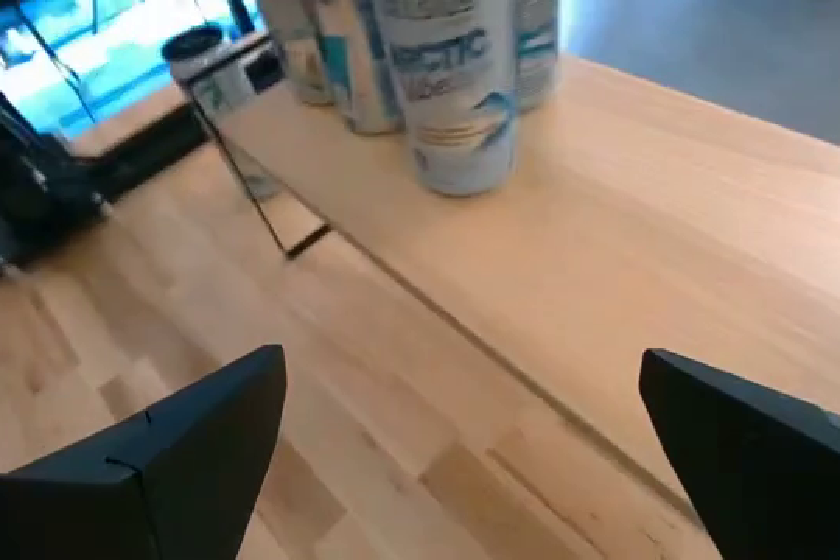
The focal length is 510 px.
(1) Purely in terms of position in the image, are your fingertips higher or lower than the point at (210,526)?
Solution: higher
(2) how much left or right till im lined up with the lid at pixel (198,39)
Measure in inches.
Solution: left: 8.1
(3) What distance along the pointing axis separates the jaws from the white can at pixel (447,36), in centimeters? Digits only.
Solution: 13.9
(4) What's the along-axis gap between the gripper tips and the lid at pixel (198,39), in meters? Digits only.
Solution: 0.367
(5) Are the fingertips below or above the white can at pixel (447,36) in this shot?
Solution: below
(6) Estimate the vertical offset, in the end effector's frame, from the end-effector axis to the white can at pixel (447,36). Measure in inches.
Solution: up: 3.0
